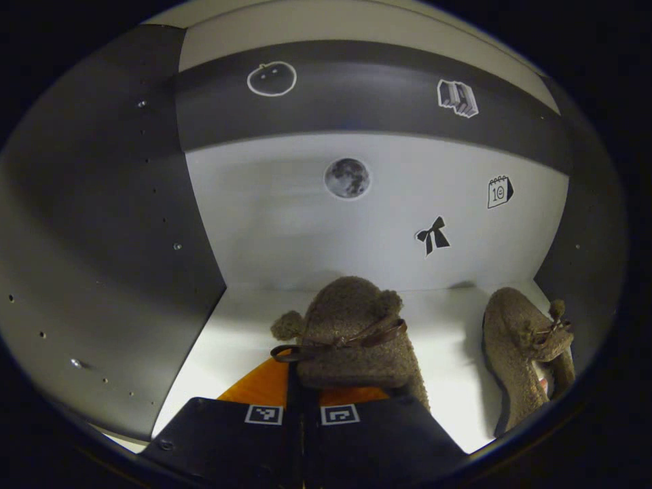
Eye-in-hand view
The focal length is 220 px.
- Tell me how far into the scene the white shelf located at <249, 319> sits, measured from the camera. (Unit: mm) A rough figure will do. Digits only.
= 232
- Give the 3D distance separating the point at <184, 98> and the point at <289, 406>. (Unit: mm) A rough figure will do. Digits only.
= 281
- Any idea how far the white shelf located at <249, 319> is from the point at <350, 388>? (Unit: mm) A rough figure will do. Digits only.
= 181
- Looking at this photo, what's the depth of the point at <289, 406>? (Unit: mm) A rough figure will do. Digits only.
= 68
